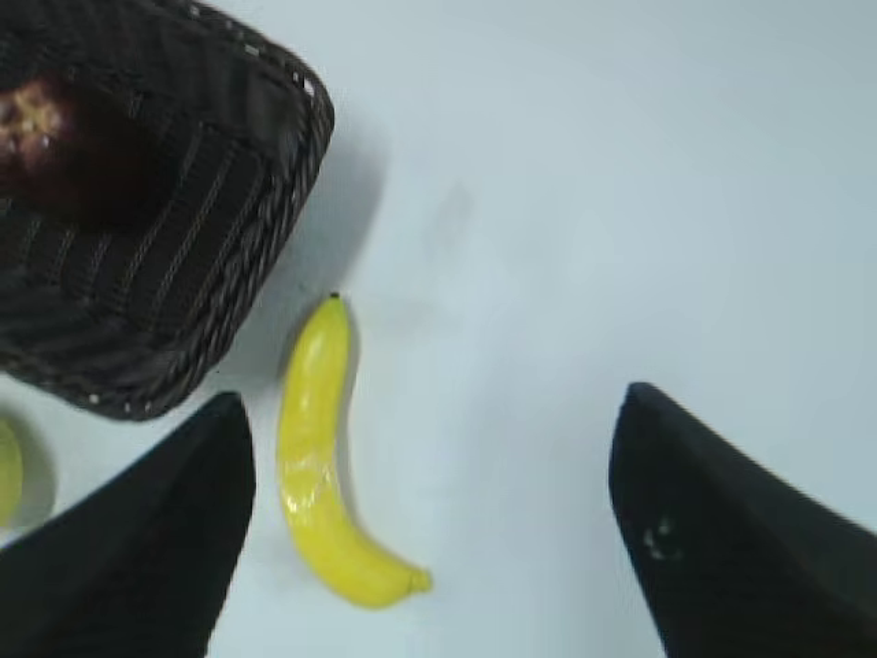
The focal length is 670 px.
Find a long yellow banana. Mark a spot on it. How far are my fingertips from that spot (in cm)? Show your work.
Where the fingertips would meet: pixel (435, 445), depth ≈ 12.1 cm
Long yellow banana: pixel (318, 459), depth ≈ 37.2 cm
Forward = object depth - fingertip depth = 37.2 - 12.1 = 25.1 cm
Right of the fingertips ≈ -6.7 cm
Down from the fingertips ≈ 6.1 cm
Total distance = √(forward² + right² + down²) = √(25.1² + (-6.7)² + 6.1²) = 26.7 cm
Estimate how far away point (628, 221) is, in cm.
41.9
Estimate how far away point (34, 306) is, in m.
0.375
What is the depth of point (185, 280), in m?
0.406
